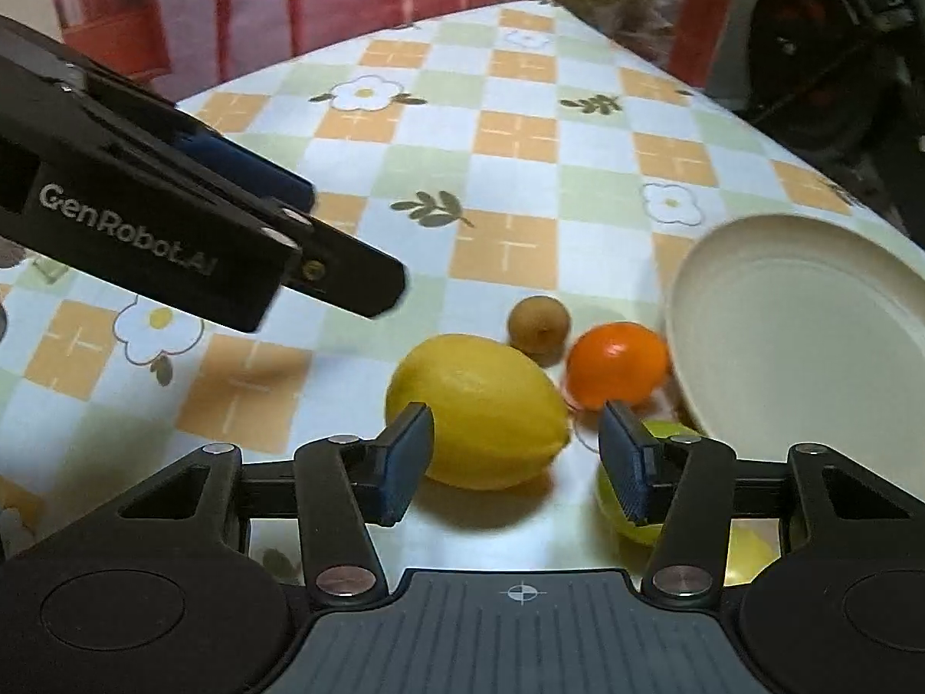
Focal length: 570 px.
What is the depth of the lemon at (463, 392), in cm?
20.1
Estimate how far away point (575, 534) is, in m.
0.203
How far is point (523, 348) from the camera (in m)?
0.252
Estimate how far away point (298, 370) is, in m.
0.243
